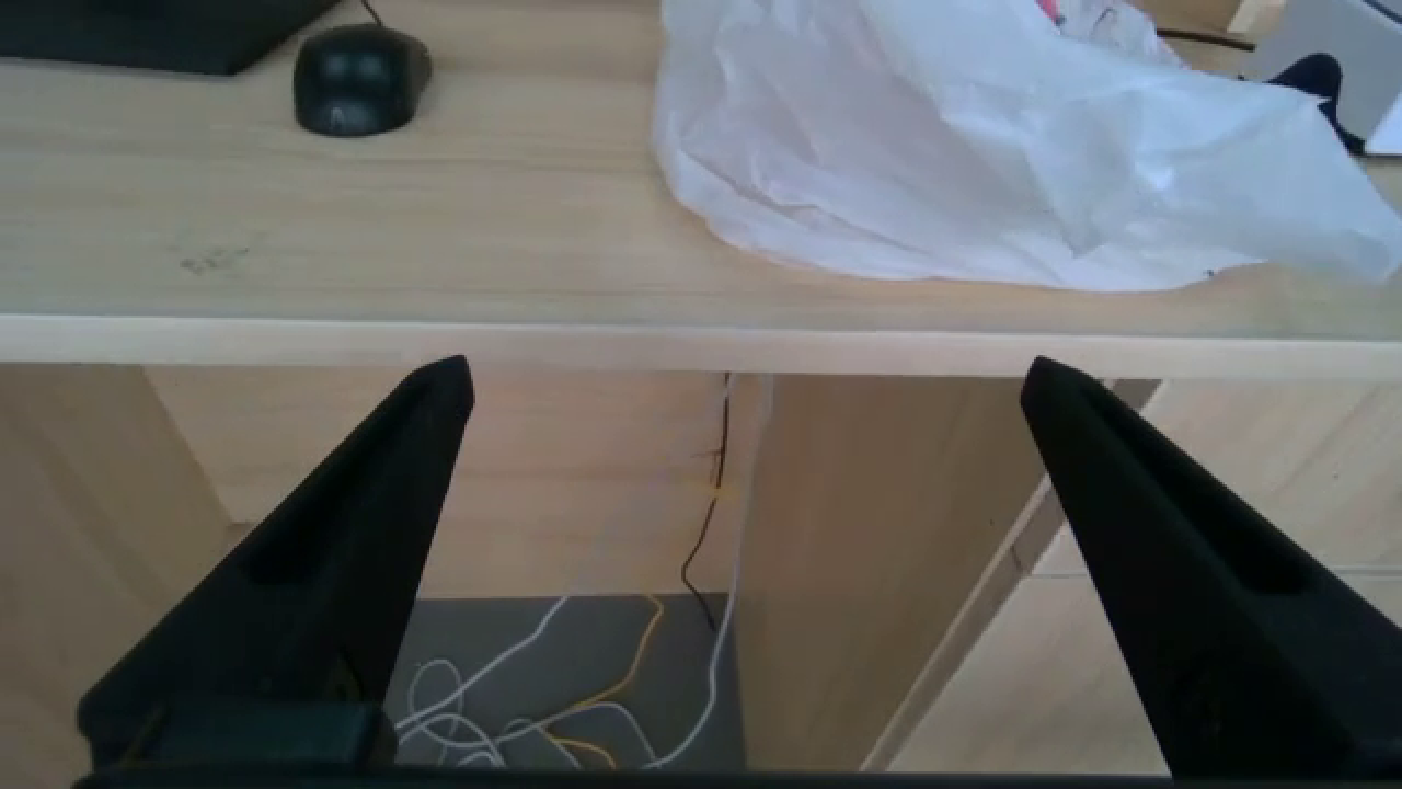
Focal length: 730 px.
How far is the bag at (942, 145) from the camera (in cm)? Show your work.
True span: about 22.6 cm
Opposite edges: (653, 145), (1341, 145)
Apparent span = 1341 - 653 = 688 px
Distance = focal length * true span / apparent span = 730 * 22.6 / 688 = 24.0 cm
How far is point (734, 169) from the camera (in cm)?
28.5
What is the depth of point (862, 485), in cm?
59.2
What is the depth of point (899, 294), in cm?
25.6
